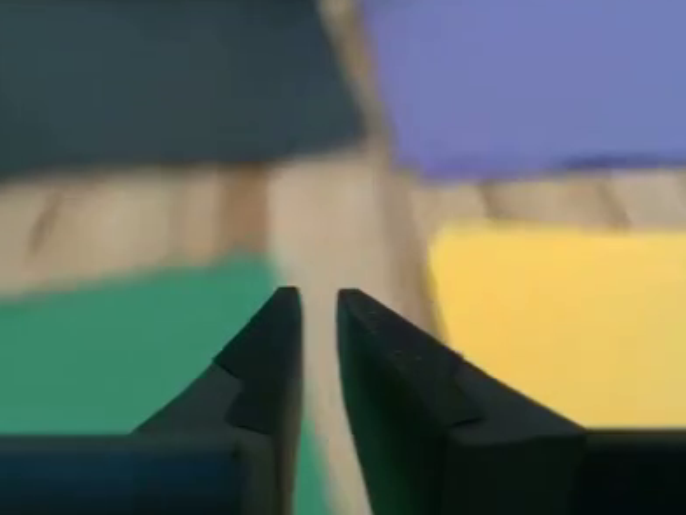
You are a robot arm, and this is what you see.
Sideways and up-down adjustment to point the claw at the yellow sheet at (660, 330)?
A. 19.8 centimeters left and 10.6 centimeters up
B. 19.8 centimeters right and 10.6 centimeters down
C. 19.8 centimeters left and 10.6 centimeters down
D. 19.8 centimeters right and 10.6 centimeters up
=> B
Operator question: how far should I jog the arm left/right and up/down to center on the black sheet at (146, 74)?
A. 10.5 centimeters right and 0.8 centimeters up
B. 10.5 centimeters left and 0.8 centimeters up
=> B
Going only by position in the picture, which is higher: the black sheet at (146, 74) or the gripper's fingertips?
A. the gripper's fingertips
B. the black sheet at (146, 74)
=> B
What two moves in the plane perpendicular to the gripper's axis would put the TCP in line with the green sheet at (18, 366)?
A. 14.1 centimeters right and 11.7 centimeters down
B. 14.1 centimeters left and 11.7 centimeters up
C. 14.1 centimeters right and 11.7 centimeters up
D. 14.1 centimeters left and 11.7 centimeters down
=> D
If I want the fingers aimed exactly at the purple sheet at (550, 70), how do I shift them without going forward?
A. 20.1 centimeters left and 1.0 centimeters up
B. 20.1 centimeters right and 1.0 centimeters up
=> B
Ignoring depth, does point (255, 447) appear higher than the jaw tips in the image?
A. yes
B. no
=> B
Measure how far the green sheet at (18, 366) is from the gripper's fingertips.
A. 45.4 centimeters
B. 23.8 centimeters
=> B
